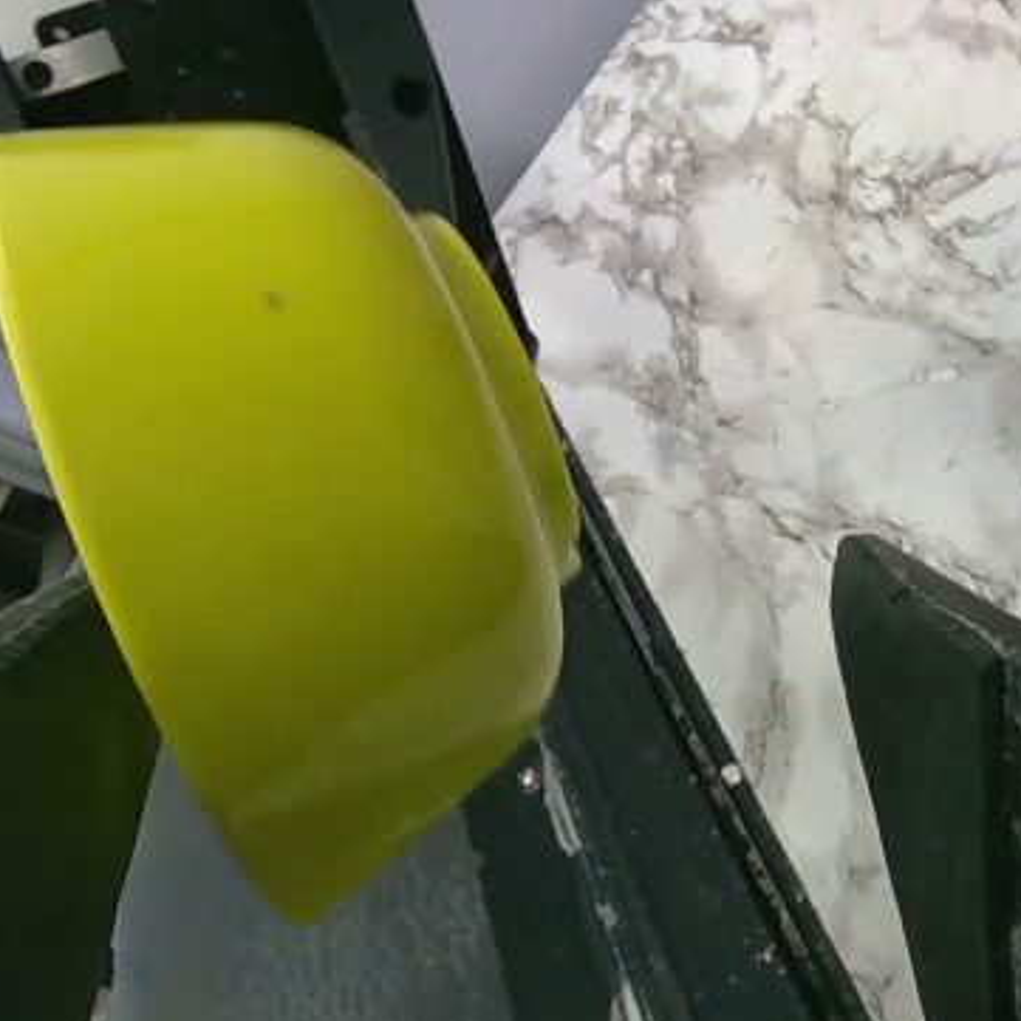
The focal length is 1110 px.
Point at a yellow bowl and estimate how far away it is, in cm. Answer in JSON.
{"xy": [292, 419], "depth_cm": 10.9}
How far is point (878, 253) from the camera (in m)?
0.470
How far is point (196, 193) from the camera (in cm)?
12.0
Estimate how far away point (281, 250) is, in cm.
11.7
